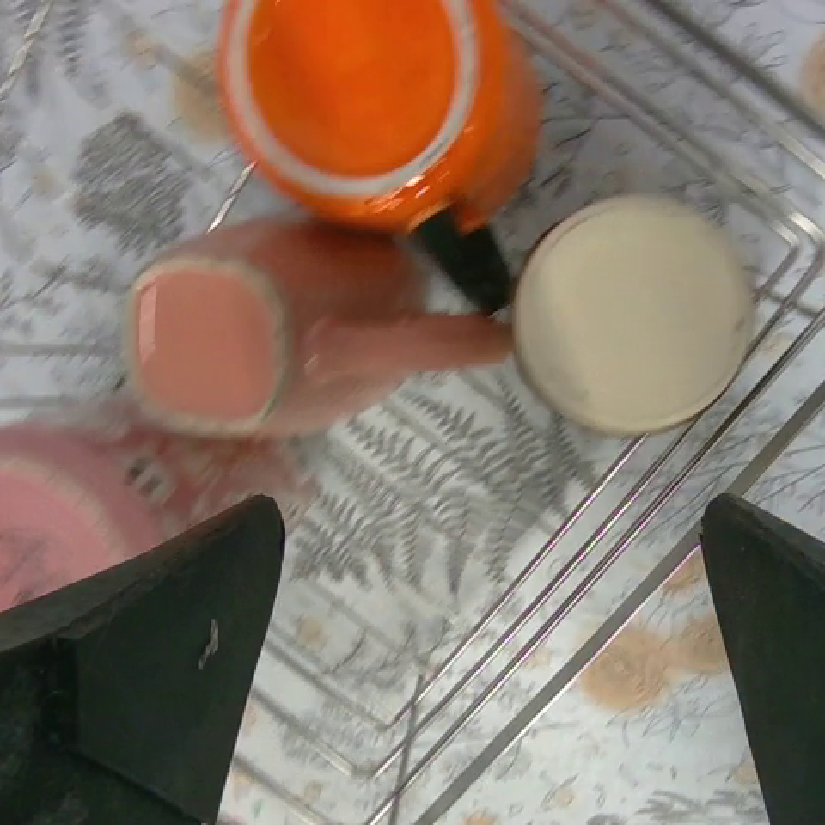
Were the salmon-pink mug located at <66, 490> moved across to the gripper's other side, would it appear left of the gripper in the image?
Answer:
No
Suppose two copies of the salmon-pink mug located at <66, 490> slid sideways at the same speed in opposite directions. Which way, right or left, is the one that exits the photo first going?
Answer:
Left
Which is safer from a crop that removes the bottom part of the photo, the salmon-pink mug located at <66, 490> or the orange mug located at <378, 90>?
Answer:
The orange mug
